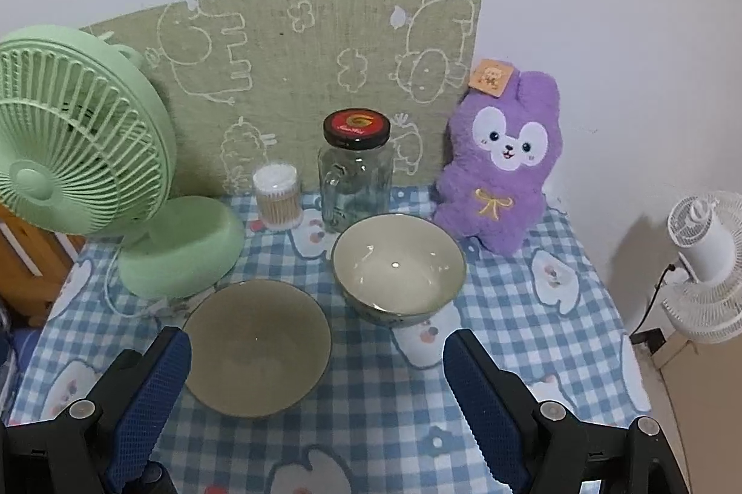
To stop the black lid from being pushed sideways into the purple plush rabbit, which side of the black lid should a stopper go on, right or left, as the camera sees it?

right

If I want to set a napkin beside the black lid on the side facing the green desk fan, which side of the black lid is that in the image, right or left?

left

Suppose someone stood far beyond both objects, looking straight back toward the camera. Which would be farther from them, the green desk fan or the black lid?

the green desk fan

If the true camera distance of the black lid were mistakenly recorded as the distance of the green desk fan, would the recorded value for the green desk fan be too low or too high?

too high

